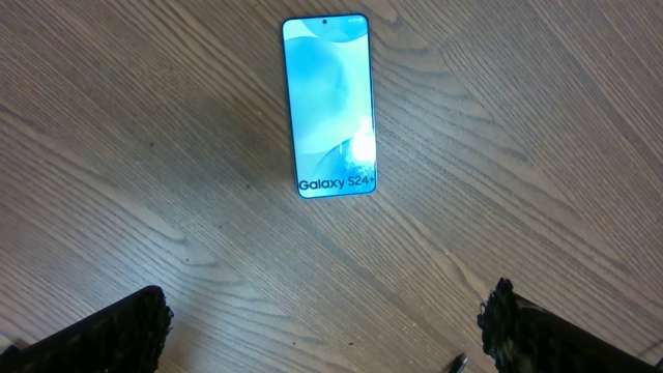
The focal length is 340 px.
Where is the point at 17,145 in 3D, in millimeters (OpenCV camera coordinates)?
(-279, -37, 295)

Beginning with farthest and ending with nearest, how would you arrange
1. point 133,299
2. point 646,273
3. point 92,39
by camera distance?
point 646,273 > point 92,39 > point 133,299

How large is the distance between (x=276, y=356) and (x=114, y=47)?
0.337m

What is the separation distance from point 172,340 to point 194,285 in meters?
0.069

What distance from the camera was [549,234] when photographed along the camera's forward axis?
35.2cm

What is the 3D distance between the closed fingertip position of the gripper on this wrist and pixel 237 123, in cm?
24.2

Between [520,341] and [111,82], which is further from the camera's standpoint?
[111,82]

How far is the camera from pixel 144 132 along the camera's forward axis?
300mm

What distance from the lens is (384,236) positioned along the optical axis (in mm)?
339

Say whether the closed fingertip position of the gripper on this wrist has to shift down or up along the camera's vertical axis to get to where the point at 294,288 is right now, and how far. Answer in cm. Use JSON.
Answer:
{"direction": "down", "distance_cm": 7.1}

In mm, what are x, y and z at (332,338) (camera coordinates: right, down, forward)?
(-1, 164, 363)

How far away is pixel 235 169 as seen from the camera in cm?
31.3

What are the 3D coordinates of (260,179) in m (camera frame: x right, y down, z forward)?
(-0.068, -0.007, 0.317)

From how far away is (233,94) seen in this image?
297mm

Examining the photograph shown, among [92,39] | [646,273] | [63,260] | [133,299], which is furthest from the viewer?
[646,273]

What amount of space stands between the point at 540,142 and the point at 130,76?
38.3cm

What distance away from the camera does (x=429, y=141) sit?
319 millimetres

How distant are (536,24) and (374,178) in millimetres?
201

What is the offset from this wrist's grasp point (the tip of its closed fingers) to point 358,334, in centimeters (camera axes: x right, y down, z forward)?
(2.9, 12.6, 26.9)

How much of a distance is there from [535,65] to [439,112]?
3.85 inches

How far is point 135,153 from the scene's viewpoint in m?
0.303

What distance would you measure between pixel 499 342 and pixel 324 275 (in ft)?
0.856

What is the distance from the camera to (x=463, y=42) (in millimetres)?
300

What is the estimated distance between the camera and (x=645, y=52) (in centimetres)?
31.4

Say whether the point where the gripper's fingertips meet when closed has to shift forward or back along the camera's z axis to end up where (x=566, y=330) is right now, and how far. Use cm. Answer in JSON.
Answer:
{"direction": "back", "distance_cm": 2.6}

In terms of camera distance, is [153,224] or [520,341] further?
[153,224]

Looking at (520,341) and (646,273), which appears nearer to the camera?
(520,341)
